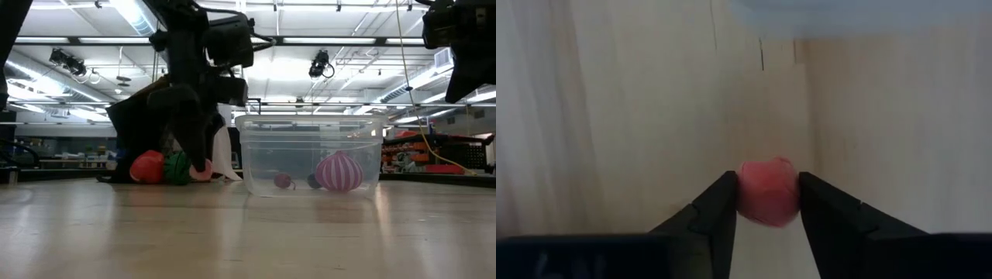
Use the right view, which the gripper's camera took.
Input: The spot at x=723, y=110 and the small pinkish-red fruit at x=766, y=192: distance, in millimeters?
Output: 53 millimeters.
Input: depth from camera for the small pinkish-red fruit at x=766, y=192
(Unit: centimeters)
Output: 9 centimeters.
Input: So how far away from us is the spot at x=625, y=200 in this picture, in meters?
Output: 0.13 meters.
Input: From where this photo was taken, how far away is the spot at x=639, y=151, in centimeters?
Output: 13 centimeters.
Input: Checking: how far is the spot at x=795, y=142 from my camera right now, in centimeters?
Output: 13 centimeters.
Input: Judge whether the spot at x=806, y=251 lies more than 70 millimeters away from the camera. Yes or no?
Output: Yes.
